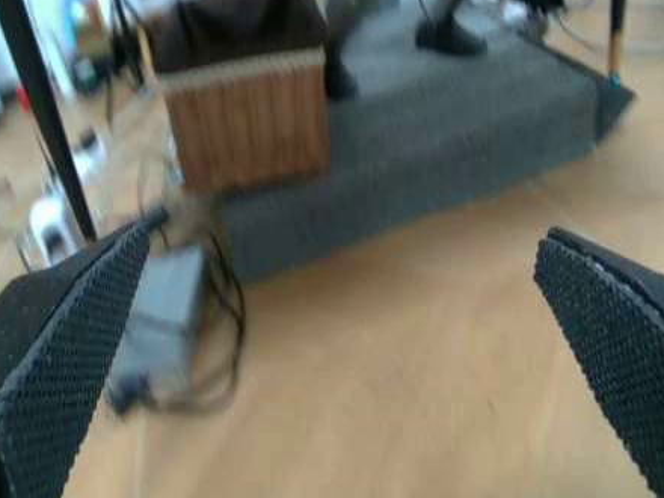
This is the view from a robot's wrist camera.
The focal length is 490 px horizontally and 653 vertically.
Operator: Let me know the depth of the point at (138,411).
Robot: 82.3 centimetres.
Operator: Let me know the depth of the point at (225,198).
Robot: 99.9 centimetres.
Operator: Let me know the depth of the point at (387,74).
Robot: 122.7 centimetres.
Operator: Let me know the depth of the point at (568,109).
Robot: 98.5 centimetres.
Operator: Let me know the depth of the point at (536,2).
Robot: 139.5 centimetres.
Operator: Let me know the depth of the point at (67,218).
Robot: 100.8 centimetres.
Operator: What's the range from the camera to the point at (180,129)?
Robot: 89.4 centimetres.
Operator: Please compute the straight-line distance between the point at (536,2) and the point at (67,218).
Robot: 128.6 centimetres.
